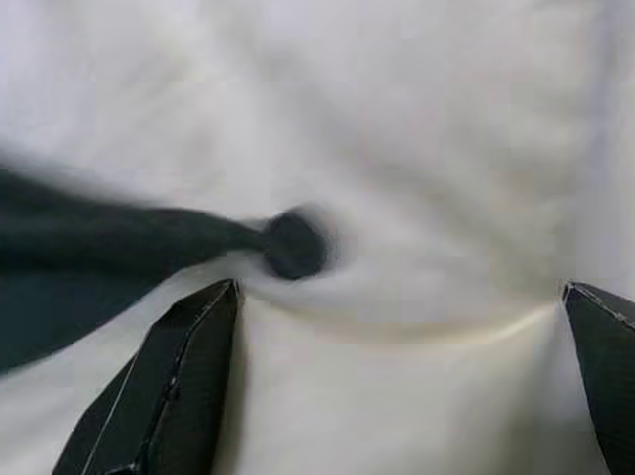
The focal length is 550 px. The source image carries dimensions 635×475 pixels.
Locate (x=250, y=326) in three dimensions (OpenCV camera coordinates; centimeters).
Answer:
(-1.3, 1.7, 10.6)

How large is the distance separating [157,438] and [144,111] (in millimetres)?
68

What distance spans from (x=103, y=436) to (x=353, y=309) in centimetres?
5.0

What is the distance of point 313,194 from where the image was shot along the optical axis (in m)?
0.107

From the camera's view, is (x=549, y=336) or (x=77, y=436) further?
(x=549, y=336)

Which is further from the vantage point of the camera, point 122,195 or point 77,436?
point 122,195

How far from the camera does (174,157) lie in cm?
11.3

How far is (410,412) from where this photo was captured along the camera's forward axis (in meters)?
0.097

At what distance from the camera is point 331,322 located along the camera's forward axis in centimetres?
10.7

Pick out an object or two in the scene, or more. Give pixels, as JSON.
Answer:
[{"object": "white cloth", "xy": [441, 113]}]

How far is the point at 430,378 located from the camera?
0.099 metres

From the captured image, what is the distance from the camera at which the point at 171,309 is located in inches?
3.68

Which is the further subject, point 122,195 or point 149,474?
point 122,195

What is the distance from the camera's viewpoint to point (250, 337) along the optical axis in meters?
0.105

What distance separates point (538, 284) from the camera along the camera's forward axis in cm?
10.7

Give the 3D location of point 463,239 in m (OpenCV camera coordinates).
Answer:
(0.028, 0.000, 0.104)

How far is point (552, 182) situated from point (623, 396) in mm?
41
